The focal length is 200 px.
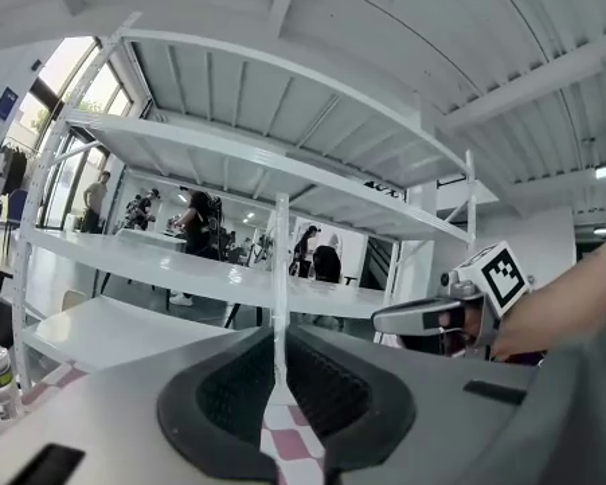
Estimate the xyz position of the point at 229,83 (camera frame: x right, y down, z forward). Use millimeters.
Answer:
(-326, -736, 745)

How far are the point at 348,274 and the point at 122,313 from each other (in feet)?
11.434

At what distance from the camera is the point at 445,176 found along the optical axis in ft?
3.956

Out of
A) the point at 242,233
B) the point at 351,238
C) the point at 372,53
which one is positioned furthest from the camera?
the point at 242,233

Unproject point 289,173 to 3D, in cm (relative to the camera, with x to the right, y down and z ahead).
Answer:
(-4.0, -21.8, 62.1)

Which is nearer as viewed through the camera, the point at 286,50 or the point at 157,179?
the point at 157,179

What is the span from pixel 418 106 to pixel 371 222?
1381mm

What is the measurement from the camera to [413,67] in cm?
132.8

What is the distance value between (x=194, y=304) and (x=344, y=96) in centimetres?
260.9

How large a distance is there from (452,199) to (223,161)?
178.24 inches

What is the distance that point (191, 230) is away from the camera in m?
2.114

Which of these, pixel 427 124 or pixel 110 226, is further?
pixel 427 124

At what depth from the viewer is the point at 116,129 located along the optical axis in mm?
410

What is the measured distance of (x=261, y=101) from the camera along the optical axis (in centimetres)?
86.1

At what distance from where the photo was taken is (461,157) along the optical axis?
2.055m

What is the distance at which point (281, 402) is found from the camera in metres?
0.464

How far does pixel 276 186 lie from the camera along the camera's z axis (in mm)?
894

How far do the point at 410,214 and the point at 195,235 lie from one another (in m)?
2.152

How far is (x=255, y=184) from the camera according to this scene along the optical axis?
92.3 cm

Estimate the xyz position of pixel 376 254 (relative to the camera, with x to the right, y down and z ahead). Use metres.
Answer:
(1.376, 0.231, 3.729)

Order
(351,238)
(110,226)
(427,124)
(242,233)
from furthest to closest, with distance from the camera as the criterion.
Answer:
(242,233)
(351,238)
(427,124)
(110,226)

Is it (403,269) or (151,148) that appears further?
(403,269)

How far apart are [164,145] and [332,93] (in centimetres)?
71.5
